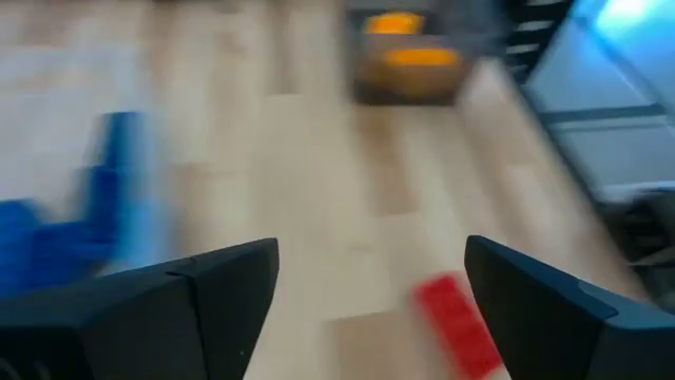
if the hand moves 4 centimetres straight ahead, does it still fall short of the red block at (x=459, y=323)
Answer: yep
how far is the red block at (x=459, y=323) off the gripper centerline, left or right? Answer in centimetres. Reply in plain English.
Answer: Approximately 6.5 centimetres right.
in my own camera frame should I move up or down so I'm pointing straight at the red block at (x=459, y=323)
Reply in plain English.
Answer: Down in the wrist-cam view.
